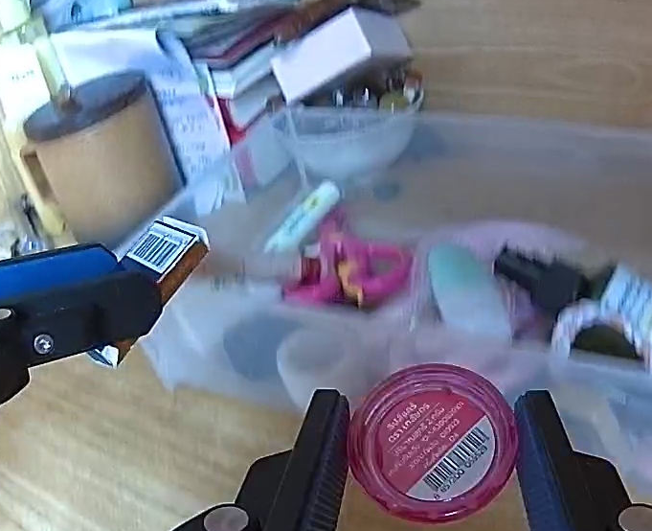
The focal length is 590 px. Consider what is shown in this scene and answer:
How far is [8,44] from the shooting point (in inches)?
14.60

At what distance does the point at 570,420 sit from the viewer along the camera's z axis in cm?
18.0

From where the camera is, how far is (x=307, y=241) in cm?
34.2

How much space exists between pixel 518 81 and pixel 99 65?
300 millimetres

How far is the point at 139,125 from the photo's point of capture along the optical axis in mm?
357

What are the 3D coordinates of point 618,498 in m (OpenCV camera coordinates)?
(0.044, 0.037, 0.079)

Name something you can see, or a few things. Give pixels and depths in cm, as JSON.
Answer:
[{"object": "round pink jar", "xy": [432, 442], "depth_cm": 11.7}]

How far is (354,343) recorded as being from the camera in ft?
0.662

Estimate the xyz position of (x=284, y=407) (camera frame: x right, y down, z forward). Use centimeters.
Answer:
(-2.0, 6.5, 26.7)

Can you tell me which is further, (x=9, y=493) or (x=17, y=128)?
(x=17, y=128)

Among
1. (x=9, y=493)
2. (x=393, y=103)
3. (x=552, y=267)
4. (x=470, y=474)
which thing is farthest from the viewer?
(x=393, y=103)

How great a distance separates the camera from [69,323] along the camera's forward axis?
140 millimetres

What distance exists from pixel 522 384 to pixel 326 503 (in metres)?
0.105

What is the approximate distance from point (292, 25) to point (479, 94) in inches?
5.78

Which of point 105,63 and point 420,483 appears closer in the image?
point 420,483

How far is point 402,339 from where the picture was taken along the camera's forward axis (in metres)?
0.188

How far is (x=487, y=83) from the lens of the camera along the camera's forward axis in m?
0.402

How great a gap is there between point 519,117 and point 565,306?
22.8 centimetres
